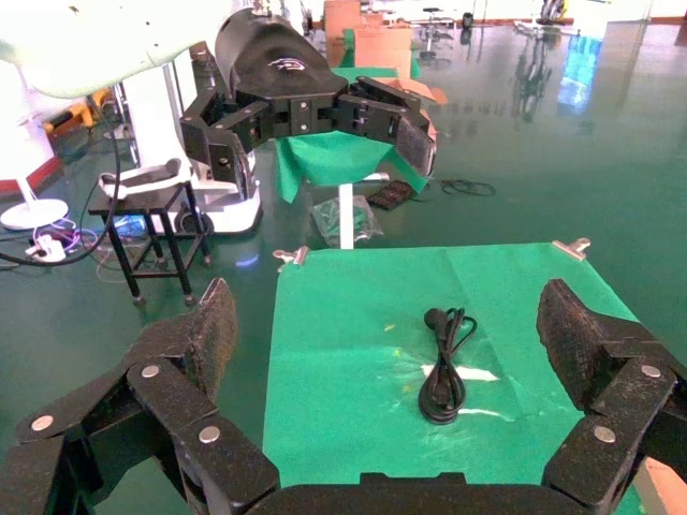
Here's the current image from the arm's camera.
At what distance from the camera does the surface at <242, 302> appear? Answer: around 1.8 m
The surface at <428, 219> or the surface at <508, 392>, farther from camera? Answer: the surface at <428, 219>
How far back from the lens is the surface at <400, 212>? Answer: around 2.6 m
Judging from the image, how far is the surface at <400, 212> from the surface at <242, 302>? Answer: around 1.1 m
The surface at <508, 392> from the surface at <428, 219>, distance? Answer: around 2.0 m
